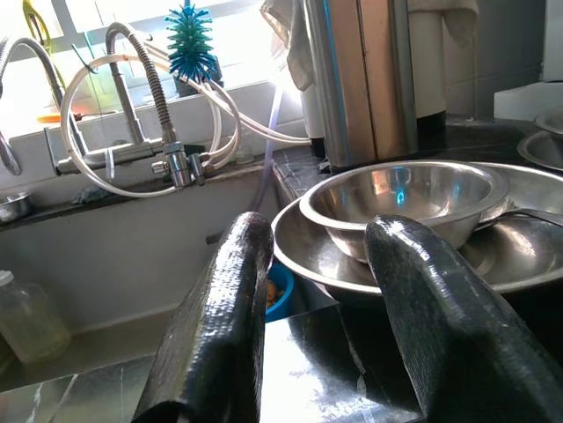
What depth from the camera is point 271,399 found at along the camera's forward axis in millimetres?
145

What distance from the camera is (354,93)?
38.5cm

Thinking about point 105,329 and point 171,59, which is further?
point 105,329

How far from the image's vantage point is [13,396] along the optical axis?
0.181 m

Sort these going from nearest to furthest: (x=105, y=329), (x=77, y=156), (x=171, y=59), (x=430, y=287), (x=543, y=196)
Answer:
(x=430, y=287) → (x=543, y=196) → (x=171, y=59) → (x=77, y=156) → (x=105, y=329)

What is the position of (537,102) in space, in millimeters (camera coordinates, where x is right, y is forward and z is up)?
(381, 514, 153)

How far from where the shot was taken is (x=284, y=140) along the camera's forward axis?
55.2cm

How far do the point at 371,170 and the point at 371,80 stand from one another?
0.161 m

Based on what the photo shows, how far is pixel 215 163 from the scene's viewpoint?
1.461ft

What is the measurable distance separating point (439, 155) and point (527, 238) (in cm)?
23.4

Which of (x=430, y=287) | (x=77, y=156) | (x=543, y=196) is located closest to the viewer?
(x=430, y=287)

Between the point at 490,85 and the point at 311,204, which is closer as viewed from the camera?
the point at 311,204

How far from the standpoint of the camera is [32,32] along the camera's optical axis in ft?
1.818

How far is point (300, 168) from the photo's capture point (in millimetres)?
493

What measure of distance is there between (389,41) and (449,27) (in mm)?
184

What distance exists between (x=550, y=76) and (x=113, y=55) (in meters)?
0.642

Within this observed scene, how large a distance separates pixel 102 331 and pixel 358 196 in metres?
0.598

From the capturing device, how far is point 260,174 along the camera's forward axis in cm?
58.5

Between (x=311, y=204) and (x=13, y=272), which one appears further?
(x=13, y=272)

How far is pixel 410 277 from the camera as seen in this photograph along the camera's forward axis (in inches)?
2.88

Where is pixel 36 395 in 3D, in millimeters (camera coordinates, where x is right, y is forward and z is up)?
(-127, 177, -98)

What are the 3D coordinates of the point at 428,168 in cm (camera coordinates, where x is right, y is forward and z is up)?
(10.4, 24.4, 2.6)

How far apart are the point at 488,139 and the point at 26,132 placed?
72.3 centimetres
